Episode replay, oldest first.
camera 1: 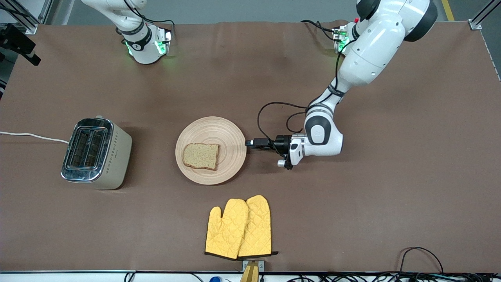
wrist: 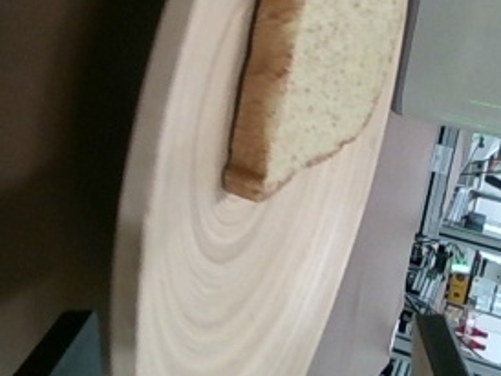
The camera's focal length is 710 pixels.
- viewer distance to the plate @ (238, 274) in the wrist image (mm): 331
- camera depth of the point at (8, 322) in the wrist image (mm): 207
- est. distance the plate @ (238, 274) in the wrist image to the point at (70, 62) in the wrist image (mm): 158
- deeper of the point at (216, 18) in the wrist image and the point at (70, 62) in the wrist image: point at (216, 18) in the wrist image
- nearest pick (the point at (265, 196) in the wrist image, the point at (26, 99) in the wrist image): point at (26, 99) in the wrist image
